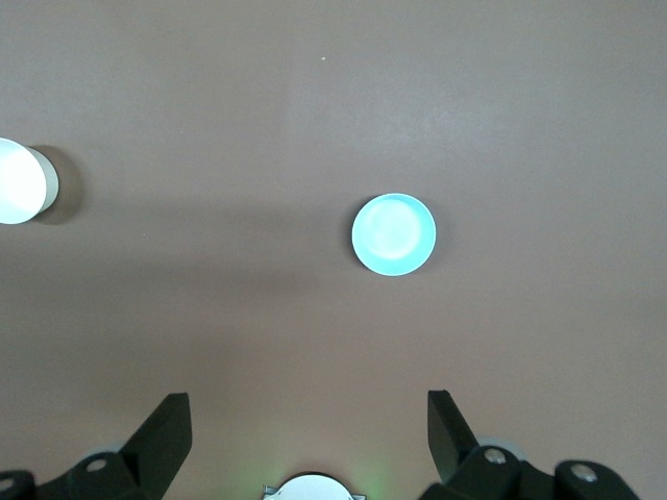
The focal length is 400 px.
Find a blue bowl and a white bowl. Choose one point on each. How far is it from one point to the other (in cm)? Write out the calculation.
Blue bowl: at (393, 234), depth ≈ 61.1 cm
White bowl: at (21, 179), depth ≈ 56.1 cm
Difference in the image plane ≈ 53.4 cm
Depth difference = 61.1 − 56.1 = 5.0 cm
Straight-line distance = √(difference in the image plane² + depth difference²) = √(53.4² + 5.0²) = 53.6 cm
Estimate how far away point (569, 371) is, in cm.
66.0
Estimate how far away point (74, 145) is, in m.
0.598
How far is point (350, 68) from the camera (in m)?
0.565
